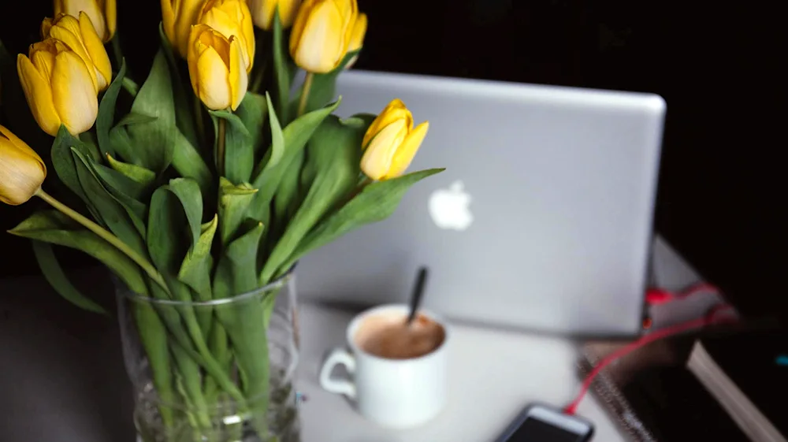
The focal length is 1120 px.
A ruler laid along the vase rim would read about 12.2 cm.
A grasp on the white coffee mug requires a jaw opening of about 9.5 cm.
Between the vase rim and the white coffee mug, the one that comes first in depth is the vase rim.
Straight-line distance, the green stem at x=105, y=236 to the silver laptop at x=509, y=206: 34.7 cm.
